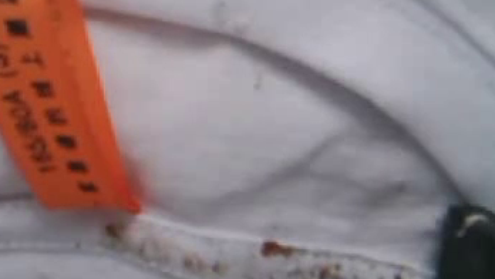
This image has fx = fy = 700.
[request] Quick one: lateral offset from the jaws to the orange neck tag at [41, 80]?
[reply] 0.7 inches to the left
